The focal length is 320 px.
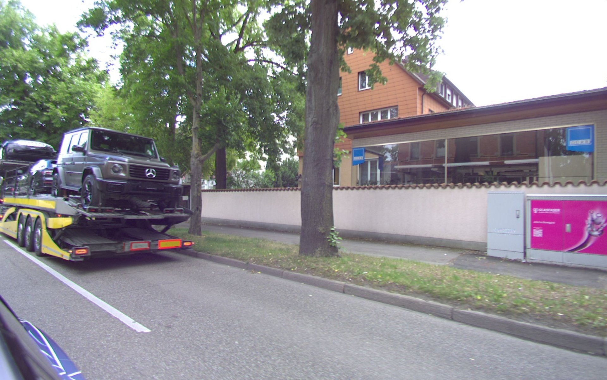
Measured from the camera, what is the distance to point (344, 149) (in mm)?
7404

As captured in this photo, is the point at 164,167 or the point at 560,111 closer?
the point at 164,167

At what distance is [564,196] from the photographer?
22.5 feet

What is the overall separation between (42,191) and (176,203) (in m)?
5.45

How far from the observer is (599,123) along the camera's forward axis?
28.0 ft

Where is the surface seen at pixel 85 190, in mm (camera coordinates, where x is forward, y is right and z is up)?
(7524, -5091, -43)

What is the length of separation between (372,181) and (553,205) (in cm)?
756

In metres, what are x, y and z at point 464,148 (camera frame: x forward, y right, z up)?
(14.72, 7.74, 1.82)

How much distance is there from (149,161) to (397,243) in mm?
7363

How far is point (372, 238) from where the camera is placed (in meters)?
10.4

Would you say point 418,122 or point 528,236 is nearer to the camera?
point 528,236

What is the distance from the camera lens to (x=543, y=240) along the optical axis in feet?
23.1

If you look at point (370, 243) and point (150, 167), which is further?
point (370, 243)

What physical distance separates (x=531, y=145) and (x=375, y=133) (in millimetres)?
7024

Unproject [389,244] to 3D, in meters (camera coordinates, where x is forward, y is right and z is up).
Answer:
(9.77, 2.80, -1.67)

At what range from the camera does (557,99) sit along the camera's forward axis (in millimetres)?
8668

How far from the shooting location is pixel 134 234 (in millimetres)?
8128

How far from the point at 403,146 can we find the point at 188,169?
10.7 metres

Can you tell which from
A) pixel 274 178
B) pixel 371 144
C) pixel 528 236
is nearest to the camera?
pixel 528 236

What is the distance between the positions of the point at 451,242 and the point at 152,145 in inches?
342

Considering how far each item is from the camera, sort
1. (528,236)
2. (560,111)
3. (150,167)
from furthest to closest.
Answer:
(560,111)
(528,236)
(150,167)

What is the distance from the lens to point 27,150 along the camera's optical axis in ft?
45.7

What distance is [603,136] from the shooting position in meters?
8.46
